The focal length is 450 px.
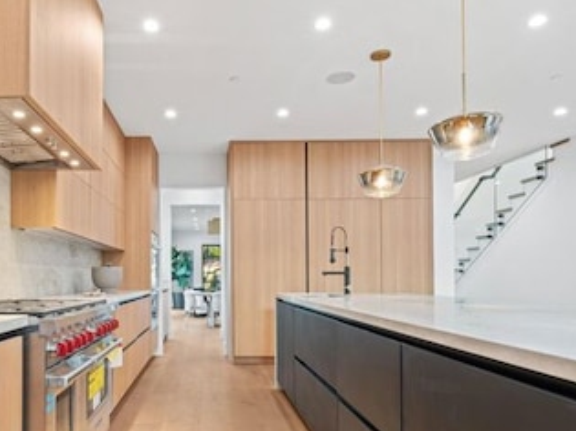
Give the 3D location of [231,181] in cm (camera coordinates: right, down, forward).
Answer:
(-85, -44, 631)

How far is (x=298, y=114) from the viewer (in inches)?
221

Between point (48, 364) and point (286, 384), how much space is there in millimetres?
2657

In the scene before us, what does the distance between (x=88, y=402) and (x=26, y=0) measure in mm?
1917

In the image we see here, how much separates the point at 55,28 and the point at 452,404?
233 centimetres

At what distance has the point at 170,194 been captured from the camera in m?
7.18

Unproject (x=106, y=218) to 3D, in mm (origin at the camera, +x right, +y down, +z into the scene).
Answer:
(-1976, 34, 4617)

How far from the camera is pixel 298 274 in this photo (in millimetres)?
6284

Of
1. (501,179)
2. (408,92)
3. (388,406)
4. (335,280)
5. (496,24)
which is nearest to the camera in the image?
(388,406)

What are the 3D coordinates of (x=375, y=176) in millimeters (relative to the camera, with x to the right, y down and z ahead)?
(687, -304, 4214)

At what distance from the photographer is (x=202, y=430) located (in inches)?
119

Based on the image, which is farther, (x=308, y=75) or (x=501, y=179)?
(x=501, y=179)

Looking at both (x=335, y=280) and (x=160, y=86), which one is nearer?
(x=160, y=86)

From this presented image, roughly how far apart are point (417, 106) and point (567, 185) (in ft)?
10.4

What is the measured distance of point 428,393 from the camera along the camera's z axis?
4.76 ft

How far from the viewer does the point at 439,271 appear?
22.2ft

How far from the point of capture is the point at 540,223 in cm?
788

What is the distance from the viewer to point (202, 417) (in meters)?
3.33

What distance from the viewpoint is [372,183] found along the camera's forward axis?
4259 mm

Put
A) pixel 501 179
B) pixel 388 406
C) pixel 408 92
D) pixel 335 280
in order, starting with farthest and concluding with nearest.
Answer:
pixel 501 179, pixel 335 280, pixel 408 92, pixel 388 406

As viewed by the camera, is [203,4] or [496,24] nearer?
[203,4]

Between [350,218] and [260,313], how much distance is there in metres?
1.78

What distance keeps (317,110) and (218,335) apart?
4909 millimetres
